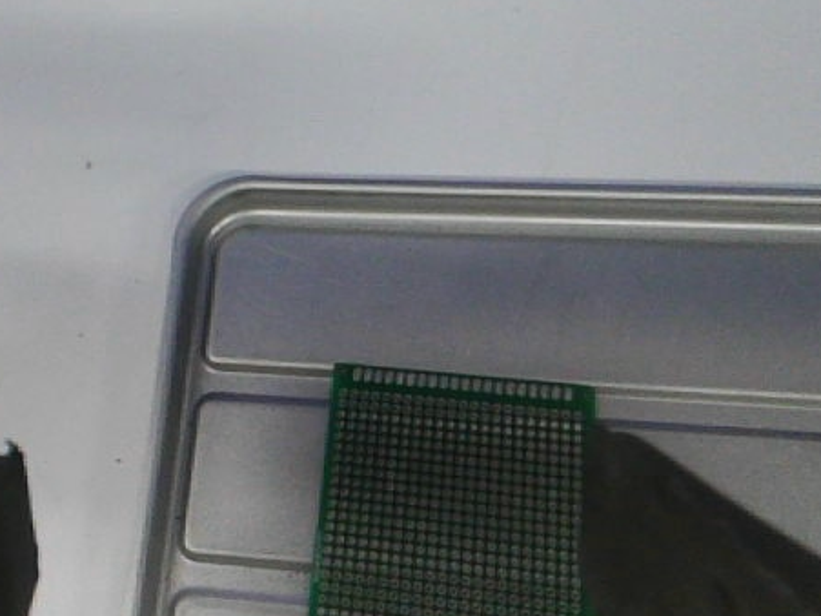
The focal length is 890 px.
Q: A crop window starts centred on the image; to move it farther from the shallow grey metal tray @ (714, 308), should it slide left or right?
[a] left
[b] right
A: a
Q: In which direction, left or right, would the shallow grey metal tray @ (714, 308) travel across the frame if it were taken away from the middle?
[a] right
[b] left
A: a
